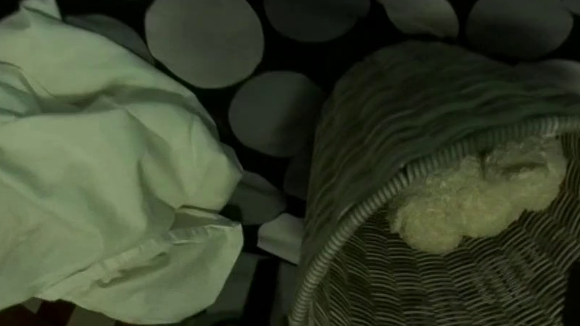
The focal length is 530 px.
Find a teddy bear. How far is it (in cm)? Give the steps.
Position in the image: (469, 203)
Edge pixels: (391, 228), (566, 164)
Apparent size = √((566 − 391)² + (228 − 164)²) = 186 px
True size ≈ 15.8 cm
Depth = focal length × true size / apparent size = 530 × 15.8 / 186 = 45.0 cm
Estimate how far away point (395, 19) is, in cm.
46.3
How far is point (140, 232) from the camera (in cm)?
45.8
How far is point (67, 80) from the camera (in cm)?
45.8
